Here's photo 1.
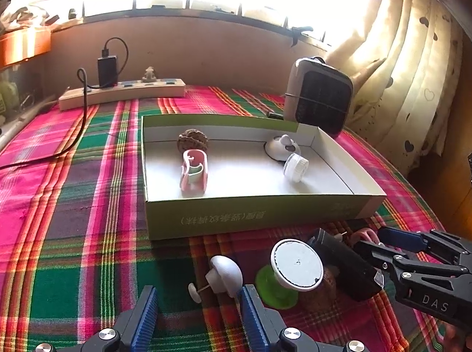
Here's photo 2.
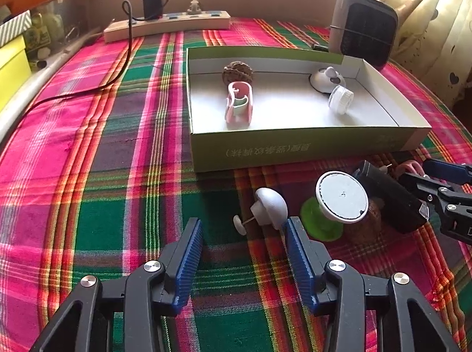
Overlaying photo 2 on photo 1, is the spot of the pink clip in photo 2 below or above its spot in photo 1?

above

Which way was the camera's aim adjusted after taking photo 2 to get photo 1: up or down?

up

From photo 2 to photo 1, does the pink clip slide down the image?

yes

